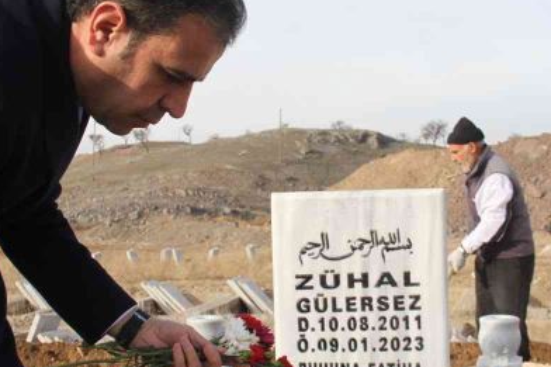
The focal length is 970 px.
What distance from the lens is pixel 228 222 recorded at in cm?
2834

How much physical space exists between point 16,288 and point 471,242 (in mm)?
11141

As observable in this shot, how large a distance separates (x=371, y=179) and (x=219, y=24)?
99.2 ft

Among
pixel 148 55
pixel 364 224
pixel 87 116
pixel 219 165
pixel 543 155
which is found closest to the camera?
pixel 148 55

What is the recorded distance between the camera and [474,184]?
21.9ft

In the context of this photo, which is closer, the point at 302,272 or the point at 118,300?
the point at 118,300

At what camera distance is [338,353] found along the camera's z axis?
336cm

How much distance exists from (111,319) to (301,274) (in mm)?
1083

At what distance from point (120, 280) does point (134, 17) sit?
1425 centimetres

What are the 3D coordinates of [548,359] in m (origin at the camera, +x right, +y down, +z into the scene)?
(2.51, 1.61, 8.76)

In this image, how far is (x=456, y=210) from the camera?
25518 mm

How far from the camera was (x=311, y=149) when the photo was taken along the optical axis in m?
51.3

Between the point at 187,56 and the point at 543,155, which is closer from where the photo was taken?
the point at 187,56

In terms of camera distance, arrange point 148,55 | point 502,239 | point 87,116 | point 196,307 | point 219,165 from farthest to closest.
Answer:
point 219,165
point 196,307
point 502,239
point 87,116
point 148,55

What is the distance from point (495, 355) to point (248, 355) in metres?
1.03

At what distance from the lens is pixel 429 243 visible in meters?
3.30

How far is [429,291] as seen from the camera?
3.29 meters

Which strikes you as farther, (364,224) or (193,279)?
(193,279)

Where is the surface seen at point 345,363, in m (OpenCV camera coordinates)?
(0.24, 0.62, 3.34)

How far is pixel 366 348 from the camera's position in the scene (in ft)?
10.9

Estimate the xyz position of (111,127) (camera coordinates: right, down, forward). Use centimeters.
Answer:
(-33, -11, 197)

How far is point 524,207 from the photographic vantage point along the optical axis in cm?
664

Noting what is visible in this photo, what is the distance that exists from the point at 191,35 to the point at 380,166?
3113 cm
